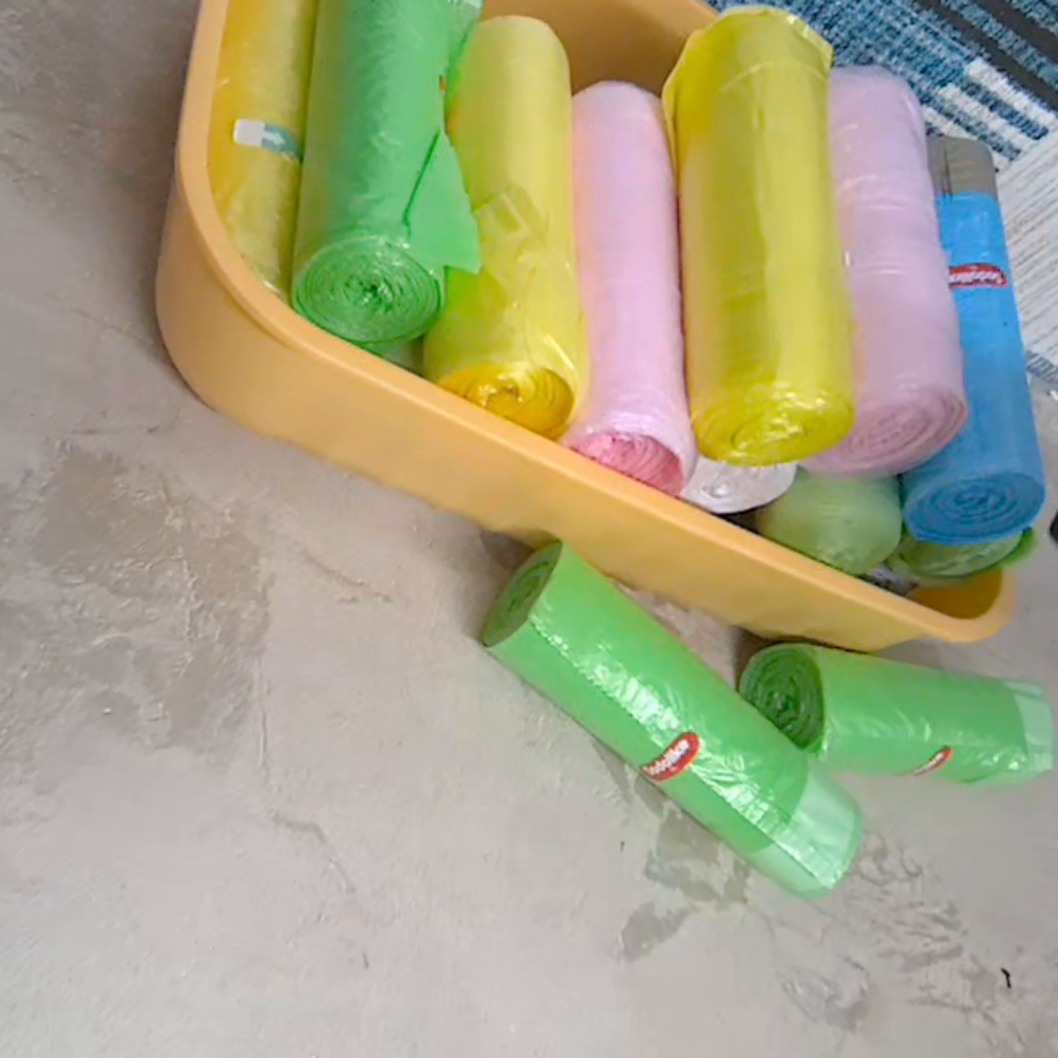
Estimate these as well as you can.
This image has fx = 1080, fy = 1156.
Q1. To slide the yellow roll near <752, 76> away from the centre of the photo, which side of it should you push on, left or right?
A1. left

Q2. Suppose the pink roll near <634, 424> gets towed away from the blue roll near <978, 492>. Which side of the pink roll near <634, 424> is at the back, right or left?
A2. right

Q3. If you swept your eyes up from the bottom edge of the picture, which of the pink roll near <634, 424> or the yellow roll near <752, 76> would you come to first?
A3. the pink roll

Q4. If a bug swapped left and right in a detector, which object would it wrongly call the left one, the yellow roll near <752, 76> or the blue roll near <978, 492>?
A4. the blue roll

